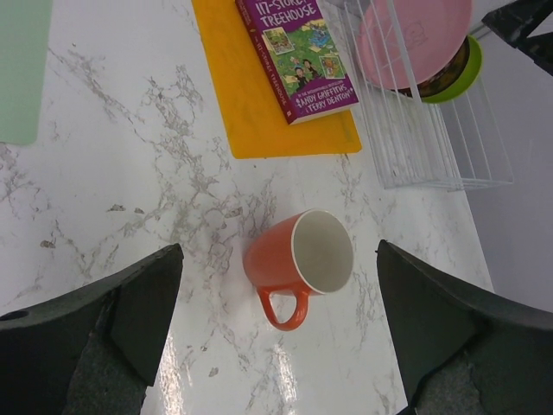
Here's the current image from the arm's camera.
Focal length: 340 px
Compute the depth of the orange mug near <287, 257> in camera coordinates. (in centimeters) 30.4 centimeters
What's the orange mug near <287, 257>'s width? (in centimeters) 11.5 centimeters
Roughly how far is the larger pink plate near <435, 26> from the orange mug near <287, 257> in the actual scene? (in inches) 19.2 inches
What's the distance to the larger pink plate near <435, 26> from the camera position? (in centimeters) 54.8 centimeters
